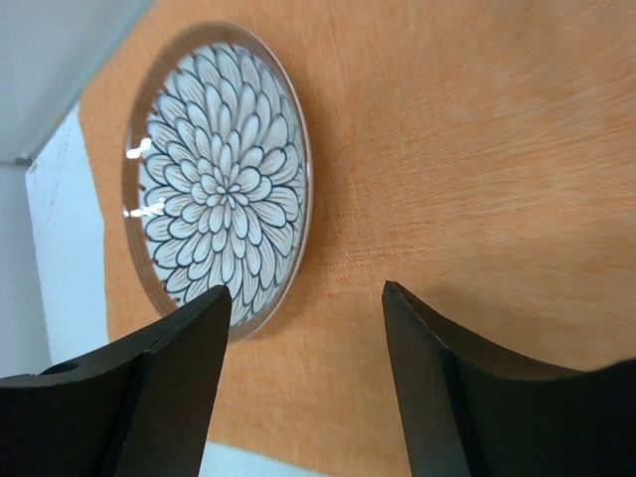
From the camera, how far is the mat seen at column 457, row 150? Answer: 17.7 cm
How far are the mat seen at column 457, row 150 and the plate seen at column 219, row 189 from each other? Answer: 17.1 cm
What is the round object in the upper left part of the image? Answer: It is a plate with a flower-like pattern.
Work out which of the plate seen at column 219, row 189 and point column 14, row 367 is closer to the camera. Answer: the plate seen at column 219, row 189
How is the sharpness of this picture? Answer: Rather soft and slightly blurry
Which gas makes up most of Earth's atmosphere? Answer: Nitrogen
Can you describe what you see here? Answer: A plate with a petal pattern sits on an orange-brown surface, with the two dark fingers of my gripper in the foreground.
